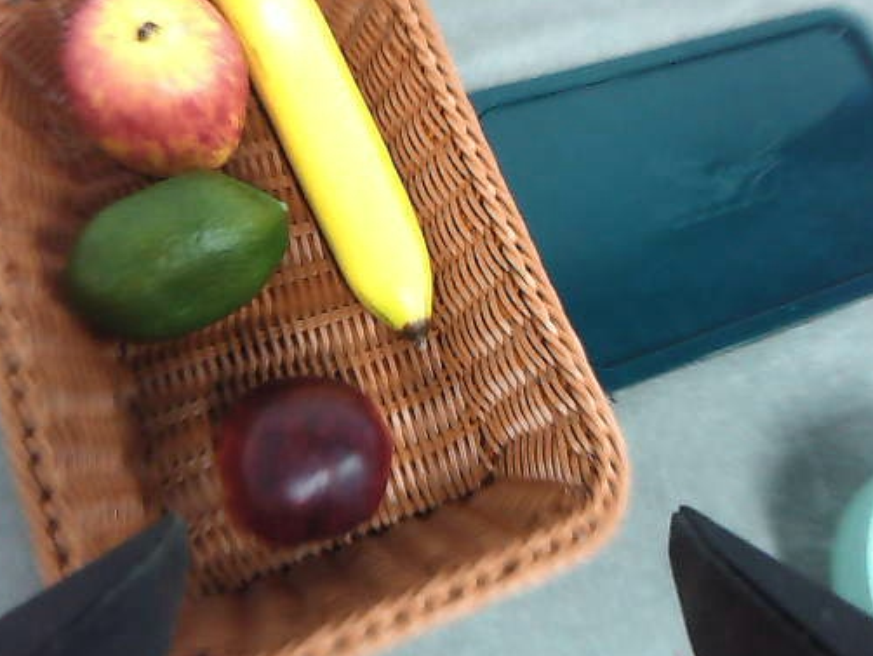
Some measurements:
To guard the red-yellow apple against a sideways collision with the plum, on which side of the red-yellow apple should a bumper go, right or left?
Right
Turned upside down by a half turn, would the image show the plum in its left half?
No
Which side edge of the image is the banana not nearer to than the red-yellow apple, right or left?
Left
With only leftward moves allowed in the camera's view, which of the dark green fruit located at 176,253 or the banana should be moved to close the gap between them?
The banana
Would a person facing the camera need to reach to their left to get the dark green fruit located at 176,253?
No
